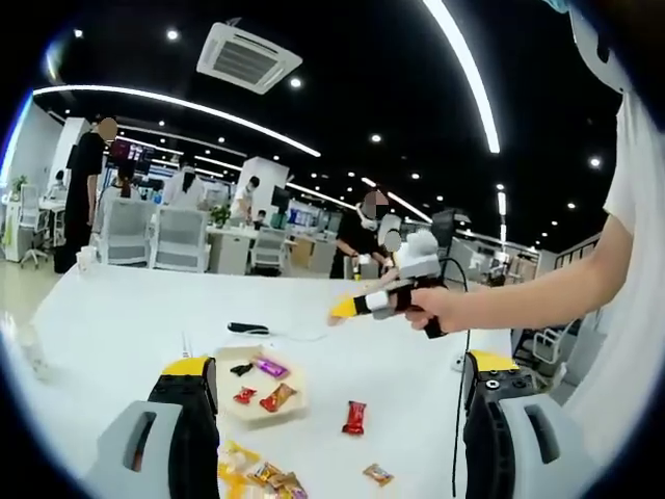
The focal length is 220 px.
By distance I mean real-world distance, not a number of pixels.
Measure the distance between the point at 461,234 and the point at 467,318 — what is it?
244.70 inches

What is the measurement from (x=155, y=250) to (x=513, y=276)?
22.833 feet

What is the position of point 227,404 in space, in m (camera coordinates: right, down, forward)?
(-0.182, 0.248, 0.269)

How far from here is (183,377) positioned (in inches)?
2.68

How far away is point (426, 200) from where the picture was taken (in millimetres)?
5435

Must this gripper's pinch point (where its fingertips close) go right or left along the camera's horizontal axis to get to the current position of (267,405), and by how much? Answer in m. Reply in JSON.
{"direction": "left", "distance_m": 0.115}

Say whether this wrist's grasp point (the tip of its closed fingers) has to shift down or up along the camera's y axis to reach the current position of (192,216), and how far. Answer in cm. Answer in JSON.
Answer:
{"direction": "up", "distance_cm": 34.1}

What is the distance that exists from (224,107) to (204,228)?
8.698ft

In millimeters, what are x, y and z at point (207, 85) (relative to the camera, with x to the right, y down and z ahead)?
(-1944, -2533, 2131)

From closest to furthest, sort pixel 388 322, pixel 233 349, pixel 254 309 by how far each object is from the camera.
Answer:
pixel 233 349
pixel 254 309
pixel 388 322

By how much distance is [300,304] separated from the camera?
875 mm

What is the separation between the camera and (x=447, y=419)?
0.329 m

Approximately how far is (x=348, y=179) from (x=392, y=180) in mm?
1132

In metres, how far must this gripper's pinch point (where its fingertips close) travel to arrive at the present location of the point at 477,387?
0.085

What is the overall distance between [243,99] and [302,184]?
9.626 feet

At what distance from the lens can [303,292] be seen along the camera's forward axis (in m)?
1.038

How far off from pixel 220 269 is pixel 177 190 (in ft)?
3.914

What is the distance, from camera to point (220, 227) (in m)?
2.804

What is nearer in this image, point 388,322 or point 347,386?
point 347,386

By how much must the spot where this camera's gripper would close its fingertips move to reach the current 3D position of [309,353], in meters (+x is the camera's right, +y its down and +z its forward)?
(-0.069, 0.205, 0.401)

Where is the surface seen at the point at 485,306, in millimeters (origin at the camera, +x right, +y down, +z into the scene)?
(199, 69, 241)

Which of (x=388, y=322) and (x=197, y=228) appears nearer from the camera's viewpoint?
(x=388, y=322)

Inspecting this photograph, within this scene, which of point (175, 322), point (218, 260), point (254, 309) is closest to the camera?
point (175, 322)

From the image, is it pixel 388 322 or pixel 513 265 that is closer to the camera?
pixel 388 322

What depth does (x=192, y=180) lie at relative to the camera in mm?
1738

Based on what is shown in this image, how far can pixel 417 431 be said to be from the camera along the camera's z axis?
0.969 ft

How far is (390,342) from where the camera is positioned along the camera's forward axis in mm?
693
